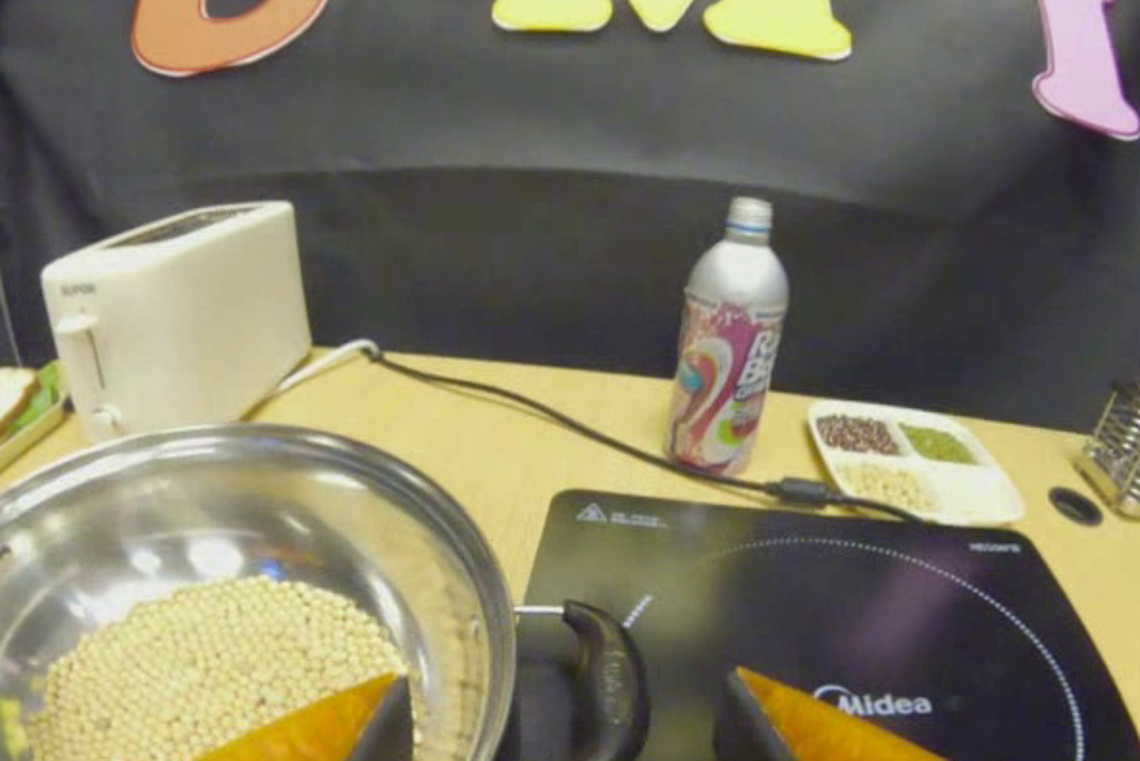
Width of the bottle greater than 4 cm?
Answer: yes
I'd like the distance from the camera to the black induction cooktop. Answer in a sentence.
Answer: It's 23.8 cm away.
distance from the black induction cooktop at [880, 607] to the compartment dish at [909, 459]? Tell me briefly.
Answer: Best guess: 22.6 cm.
I want the one farther from the camera, the compartment dish or the pot. Answer in a sentence.
Answer: The compartment dish is more distant.
